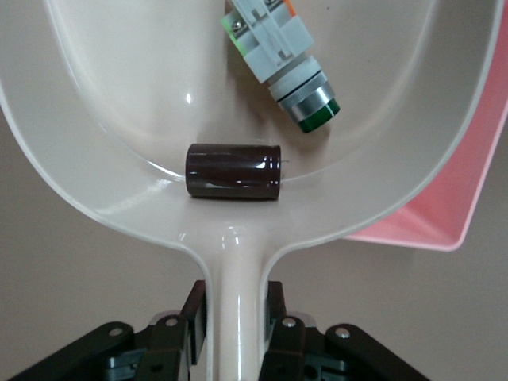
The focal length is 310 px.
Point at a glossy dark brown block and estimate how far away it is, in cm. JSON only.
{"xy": [234, 170], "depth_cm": 16.0}
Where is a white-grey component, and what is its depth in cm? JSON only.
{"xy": [278, 48], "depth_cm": 15.3}
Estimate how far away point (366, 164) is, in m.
0.162
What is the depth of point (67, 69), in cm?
16.1
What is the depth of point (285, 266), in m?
0.412
